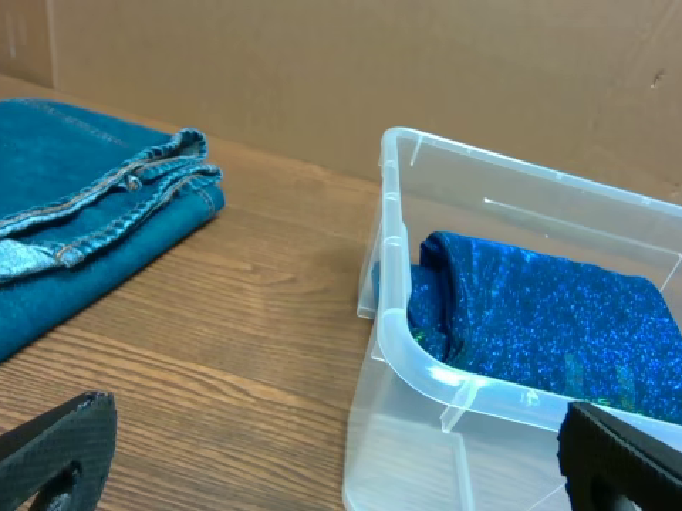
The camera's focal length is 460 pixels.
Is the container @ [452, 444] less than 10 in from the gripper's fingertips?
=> yes
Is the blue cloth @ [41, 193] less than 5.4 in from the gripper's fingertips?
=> no
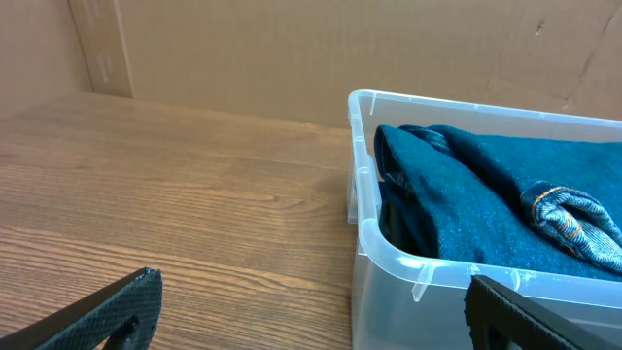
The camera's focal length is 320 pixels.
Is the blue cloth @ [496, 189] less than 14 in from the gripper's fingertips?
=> yes
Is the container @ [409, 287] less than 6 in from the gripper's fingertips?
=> yes
